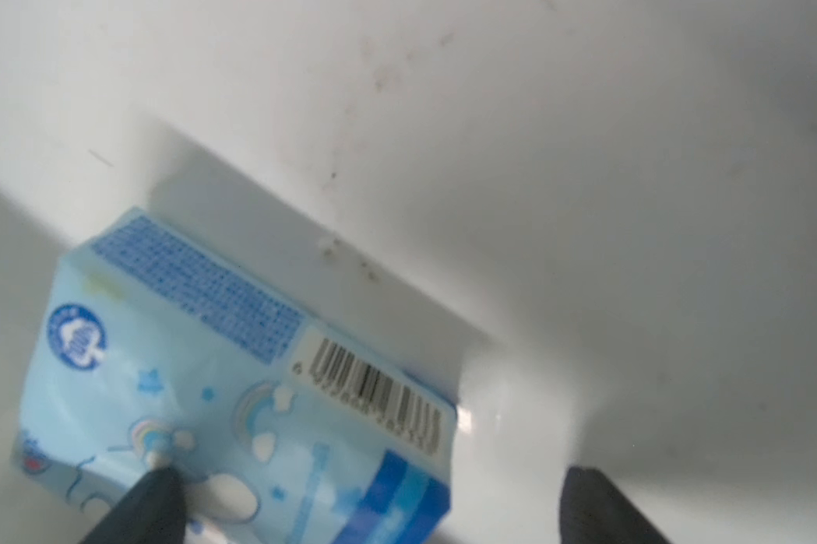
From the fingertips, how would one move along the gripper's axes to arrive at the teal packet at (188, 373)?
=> left 1.2 inches, up 1.1 inches, back 0.0 inches
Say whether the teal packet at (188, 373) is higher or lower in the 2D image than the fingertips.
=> higher
